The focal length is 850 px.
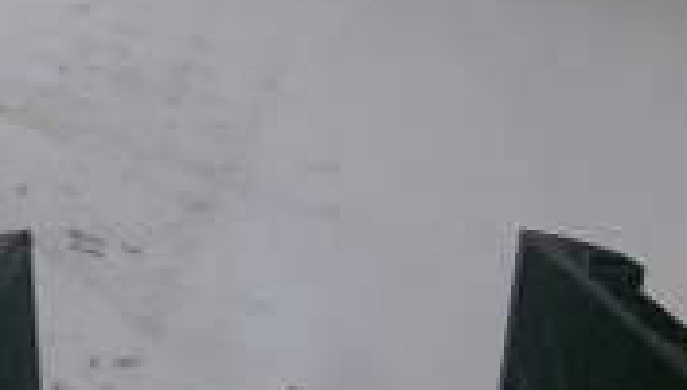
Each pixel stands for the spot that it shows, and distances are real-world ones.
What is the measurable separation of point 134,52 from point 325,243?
0.256 ft

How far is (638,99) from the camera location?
24.6 centimetres

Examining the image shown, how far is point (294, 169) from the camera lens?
199 mm

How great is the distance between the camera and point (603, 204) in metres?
0.212

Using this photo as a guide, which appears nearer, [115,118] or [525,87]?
[115,118]

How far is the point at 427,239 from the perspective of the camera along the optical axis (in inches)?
7.54

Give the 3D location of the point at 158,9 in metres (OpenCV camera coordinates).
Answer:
(-0.052, -0.051, 0.235)

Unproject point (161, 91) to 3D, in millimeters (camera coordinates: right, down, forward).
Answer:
(-45, -26, 209)

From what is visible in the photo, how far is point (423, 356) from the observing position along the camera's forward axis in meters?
0.168

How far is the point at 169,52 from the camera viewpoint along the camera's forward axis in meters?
0.222

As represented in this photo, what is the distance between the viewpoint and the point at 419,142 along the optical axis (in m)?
0.215

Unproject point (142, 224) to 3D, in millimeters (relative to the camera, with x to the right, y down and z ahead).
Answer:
(-43, 6, 177)

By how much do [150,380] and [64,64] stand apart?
0.319ft

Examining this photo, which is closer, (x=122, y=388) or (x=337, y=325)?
(x=122, y=388)

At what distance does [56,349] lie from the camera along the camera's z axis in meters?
0.150

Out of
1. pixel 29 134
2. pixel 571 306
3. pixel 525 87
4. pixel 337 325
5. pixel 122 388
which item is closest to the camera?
pixel 571 306

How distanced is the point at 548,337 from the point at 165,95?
132 millimetres

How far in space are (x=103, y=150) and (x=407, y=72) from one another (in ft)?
0.283

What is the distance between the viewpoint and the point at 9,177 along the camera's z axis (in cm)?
17.9

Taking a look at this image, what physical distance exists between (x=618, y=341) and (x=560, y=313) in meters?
0.012

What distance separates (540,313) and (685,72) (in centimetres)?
17.6

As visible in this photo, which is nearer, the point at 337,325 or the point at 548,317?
the point at 548,317

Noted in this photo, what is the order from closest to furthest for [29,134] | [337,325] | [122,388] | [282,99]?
[122,388]
[337,325]
[29,134]
[282,99]
